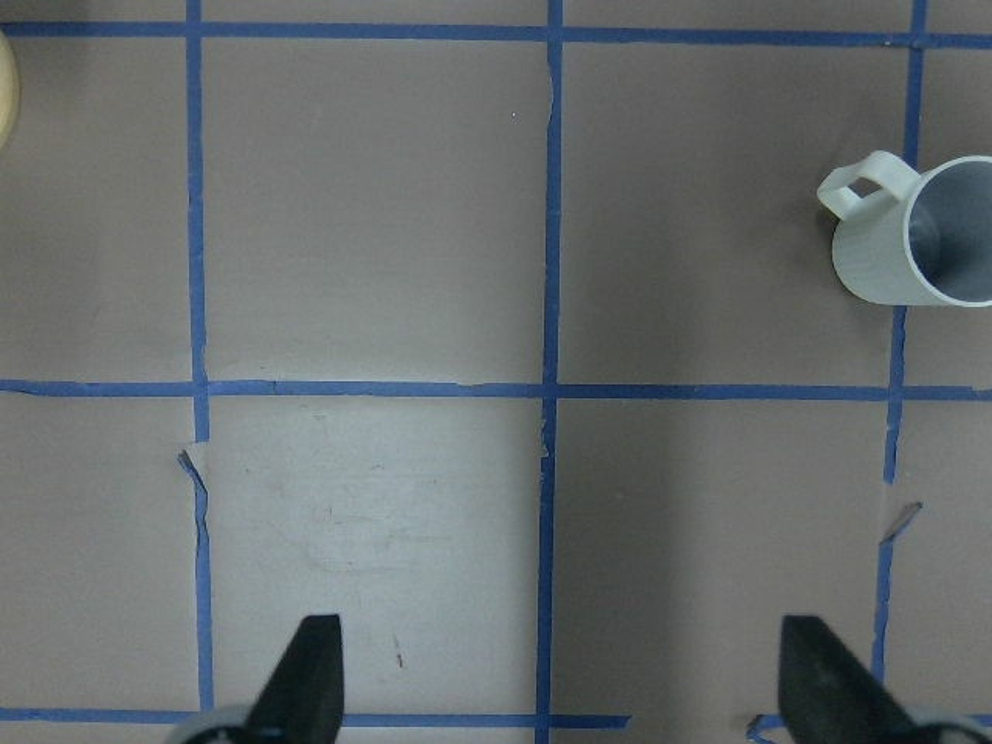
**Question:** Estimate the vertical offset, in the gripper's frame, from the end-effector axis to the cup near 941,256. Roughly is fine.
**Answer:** Up: 10 centimetres.

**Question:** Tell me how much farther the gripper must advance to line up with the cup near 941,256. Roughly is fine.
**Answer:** Approximately 33 centimetres.

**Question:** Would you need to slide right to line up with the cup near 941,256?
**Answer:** yep

